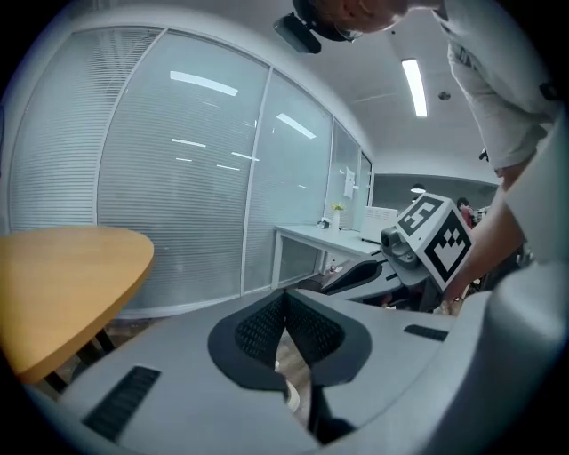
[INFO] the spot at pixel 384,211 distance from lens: 82.9 cm.
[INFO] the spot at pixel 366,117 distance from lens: 222.5 cm.
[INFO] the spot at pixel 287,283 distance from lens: 147.7 cm.
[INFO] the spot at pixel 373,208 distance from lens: 88.6 cm.
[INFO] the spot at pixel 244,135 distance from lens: 91.1 cm.
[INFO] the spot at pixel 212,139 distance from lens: 77.5 cm.
